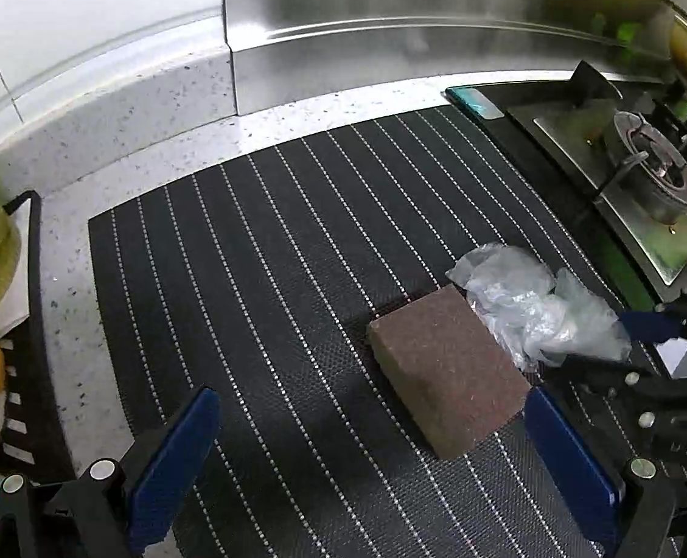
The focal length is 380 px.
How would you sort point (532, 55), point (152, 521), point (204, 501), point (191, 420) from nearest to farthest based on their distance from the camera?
point (152, 521) → point (191, 420) → point (204, 501) → point (532, 55)

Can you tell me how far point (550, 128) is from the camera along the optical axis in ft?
0.92

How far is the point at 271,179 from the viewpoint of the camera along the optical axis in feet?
0.76

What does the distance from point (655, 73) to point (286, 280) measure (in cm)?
82.4

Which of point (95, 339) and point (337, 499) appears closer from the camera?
point (337, 499)

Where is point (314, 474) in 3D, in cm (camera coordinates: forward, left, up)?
(15.5, 1.5, -8.9)

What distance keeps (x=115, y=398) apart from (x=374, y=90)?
29.5 cm

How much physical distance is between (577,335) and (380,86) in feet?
0.84

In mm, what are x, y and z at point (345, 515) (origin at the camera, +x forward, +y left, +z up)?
(147, 1, -107)

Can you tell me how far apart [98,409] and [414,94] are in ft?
1.07

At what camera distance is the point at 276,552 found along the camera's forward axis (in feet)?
0.44

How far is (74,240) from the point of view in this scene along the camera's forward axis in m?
0.20

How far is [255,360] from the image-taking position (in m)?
0.18

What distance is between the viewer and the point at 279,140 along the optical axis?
252mm

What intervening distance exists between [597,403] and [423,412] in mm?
124

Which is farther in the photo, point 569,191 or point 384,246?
point 569,191

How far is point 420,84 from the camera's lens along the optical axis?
12.01 inches

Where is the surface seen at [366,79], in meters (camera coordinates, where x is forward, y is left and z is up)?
(0.287, -0.017, 0.170)

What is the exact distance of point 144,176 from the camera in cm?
22.7

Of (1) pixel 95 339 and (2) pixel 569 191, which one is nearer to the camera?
(1) pixel 95 339

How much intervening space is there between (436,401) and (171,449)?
0.350 feet

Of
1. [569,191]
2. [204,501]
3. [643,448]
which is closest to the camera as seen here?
[204,501]

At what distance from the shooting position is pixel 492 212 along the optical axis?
238mm
